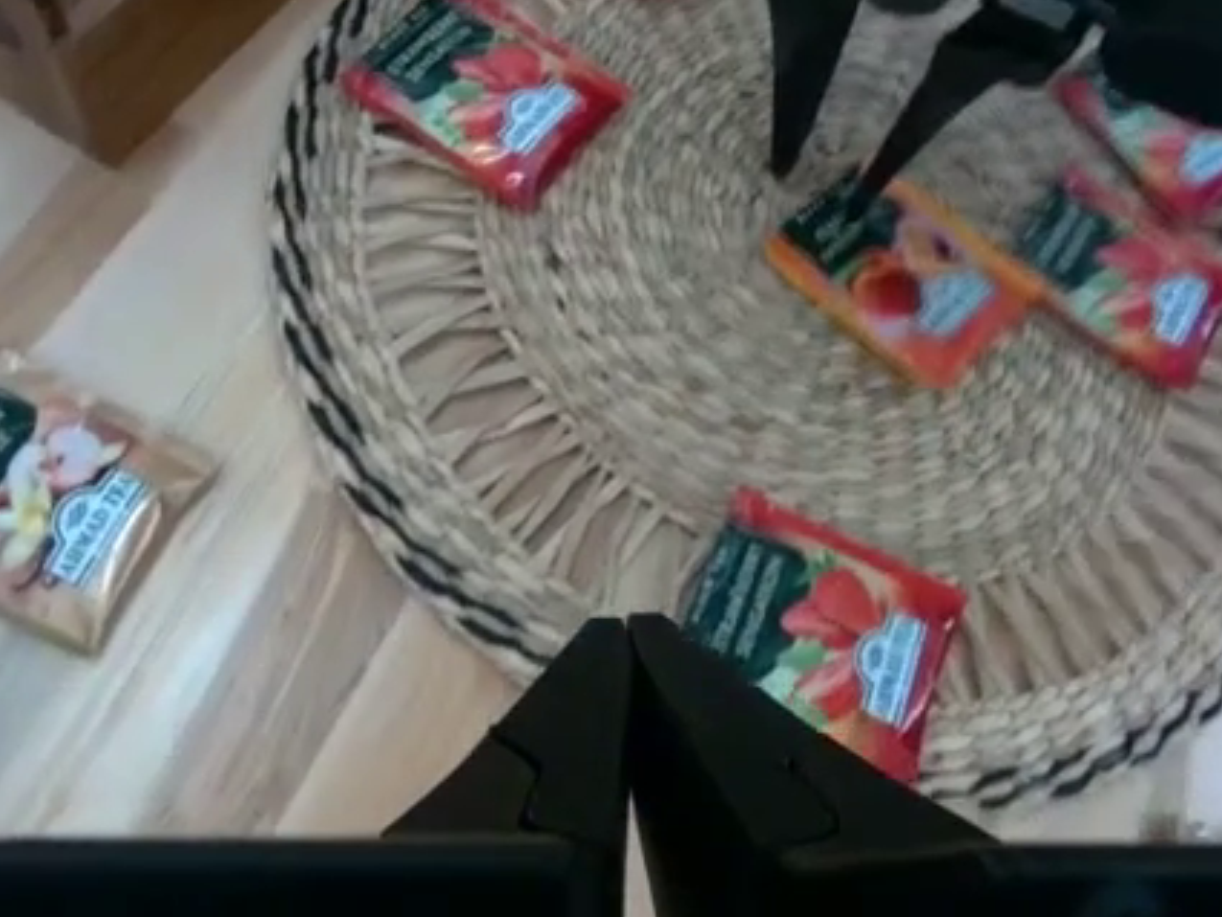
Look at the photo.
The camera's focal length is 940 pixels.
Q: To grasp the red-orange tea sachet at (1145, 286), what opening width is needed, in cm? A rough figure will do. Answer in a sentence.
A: To grasp the red-orange tea sachet at (1145, 286), the gripper must open about 7 cm.
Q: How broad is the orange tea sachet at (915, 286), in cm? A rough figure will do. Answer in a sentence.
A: Measured across, the orange tea sachet at (915, 286) comes to 8 cm.
